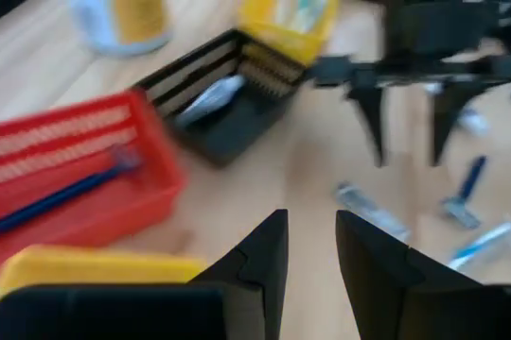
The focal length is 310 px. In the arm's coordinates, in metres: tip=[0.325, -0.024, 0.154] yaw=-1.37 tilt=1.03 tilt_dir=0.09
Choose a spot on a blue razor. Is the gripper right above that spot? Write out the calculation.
Blue razor: pixel (61, 194)
Where the gripper would land: (260, 324)
Error right in the picture ≈ -0.173 m
Error up in the picture ≈ 0.089 m
Picture right, in the arm's axes = (cos(yaw), sin(yaw)) = (cos(-1.37), sin(-1.37)) = (0.199, -0.980)
Picture up, in the arm's axes = (-sin(yaw), cos(yaw)) = (0.980, 0.199)
Move = error right · picture right + error up · picture up = -0.173 · (0.199, -0.980) + 0.089 · (0.980, 0.199) = (0.053, 0.187) m
New position = tip + move = (0.325, -0.024) + (0.053, 0.187) = (0.378, 0.163) m
Distance to move = √(0.053² + 0.187²) = 0.194 m
Lined up (within 0.02 m)? 0.194 ≥ 0.02, so no
